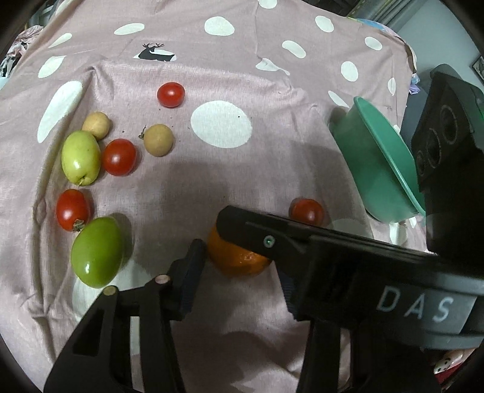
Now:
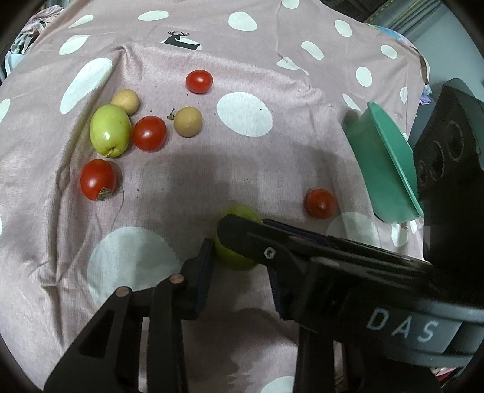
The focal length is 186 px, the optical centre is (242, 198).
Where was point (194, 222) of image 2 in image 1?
[170, 247]
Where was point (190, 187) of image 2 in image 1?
[164, 210]
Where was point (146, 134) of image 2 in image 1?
[115, 158]
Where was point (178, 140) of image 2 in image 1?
[151, 161]
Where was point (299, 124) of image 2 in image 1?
[280, 128]
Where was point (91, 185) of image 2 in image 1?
[66, 216]
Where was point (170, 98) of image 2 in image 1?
[142, 115]
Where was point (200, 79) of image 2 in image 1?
[171, 92]
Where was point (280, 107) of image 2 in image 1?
[260, 112]
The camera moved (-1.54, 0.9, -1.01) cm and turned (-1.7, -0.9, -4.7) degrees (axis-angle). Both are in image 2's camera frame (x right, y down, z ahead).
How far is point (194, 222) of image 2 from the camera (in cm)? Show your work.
Same point in image 1: (170, 247)
Lens distortion: too large to triangulate
Estimated depth ≈ 12.8 cm
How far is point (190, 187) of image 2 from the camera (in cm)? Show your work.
Same point in image 1: (164, 210)
Lens distortion: too large to triangulate
Estimated depth ≈ 13.6 cm
